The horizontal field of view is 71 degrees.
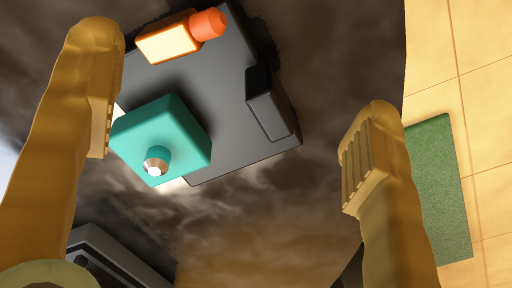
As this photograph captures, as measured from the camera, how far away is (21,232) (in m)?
0.061

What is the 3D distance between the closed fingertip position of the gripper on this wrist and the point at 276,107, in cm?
6.8

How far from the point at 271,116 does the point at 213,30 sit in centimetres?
5.7

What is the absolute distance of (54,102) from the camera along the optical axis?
0.284ft

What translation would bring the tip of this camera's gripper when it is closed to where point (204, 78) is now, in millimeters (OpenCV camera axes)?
(-28, -24, 96)

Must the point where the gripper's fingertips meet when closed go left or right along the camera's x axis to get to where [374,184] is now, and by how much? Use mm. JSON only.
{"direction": "right", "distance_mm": 41}

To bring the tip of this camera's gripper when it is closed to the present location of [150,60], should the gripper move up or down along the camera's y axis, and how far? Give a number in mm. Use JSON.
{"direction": "up", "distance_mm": 28}

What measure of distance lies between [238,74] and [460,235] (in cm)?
179.0

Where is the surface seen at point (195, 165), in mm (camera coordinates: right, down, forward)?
(-41, 14, 243)

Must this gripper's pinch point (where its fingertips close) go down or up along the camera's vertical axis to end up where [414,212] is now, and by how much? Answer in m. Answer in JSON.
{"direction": "down", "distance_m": 0.037}

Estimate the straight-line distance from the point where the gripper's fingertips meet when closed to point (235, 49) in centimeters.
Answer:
9.3

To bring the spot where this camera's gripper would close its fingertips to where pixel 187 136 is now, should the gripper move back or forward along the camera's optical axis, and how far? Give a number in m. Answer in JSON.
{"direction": "forward", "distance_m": 0.093}

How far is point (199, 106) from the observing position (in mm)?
244

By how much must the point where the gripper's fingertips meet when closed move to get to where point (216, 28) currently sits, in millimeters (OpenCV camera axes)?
(-15, -38, 41)

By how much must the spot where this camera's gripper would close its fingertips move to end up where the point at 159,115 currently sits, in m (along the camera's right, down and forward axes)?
(-0.054, 0.001, 0.083)

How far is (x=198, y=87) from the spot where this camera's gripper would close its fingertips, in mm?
107

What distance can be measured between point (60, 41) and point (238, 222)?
22.0 centimetres

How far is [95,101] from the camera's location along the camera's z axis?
0.299ft

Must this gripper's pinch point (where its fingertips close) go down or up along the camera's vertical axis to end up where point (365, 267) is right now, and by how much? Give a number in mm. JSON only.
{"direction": "down", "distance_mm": 51}

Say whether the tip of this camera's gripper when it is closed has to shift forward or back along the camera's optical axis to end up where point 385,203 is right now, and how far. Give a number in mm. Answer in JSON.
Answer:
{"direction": "back", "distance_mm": 32}
